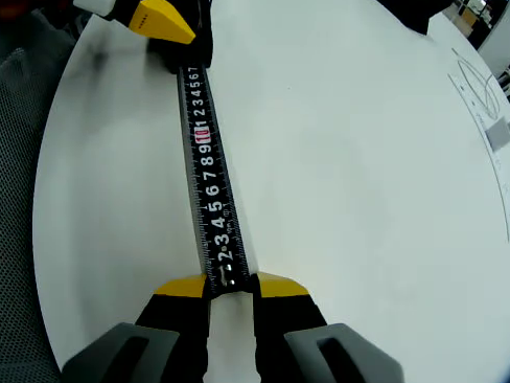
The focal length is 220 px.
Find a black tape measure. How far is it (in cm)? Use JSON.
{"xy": [214, 213], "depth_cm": 12.9}
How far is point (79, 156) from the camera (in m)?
0.158
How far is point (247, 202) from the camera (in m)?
0.142
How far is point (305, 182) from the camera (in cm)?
14.5
